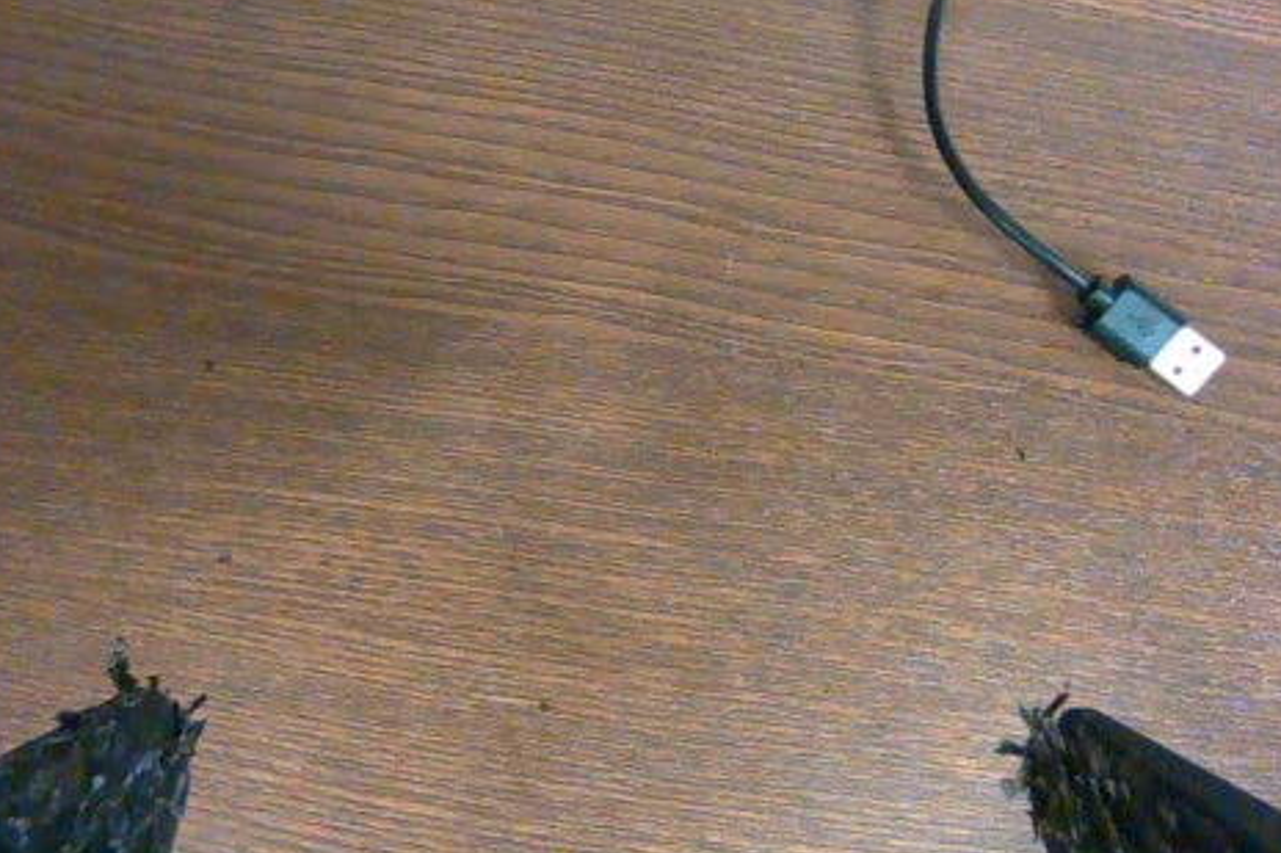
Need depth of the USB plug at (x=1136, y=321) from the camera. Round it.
about 21 centimetres
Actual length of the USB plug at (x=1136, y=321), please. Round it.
about 4 centimetres
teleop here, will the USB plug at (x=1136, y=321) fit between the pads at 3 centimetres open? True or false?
true
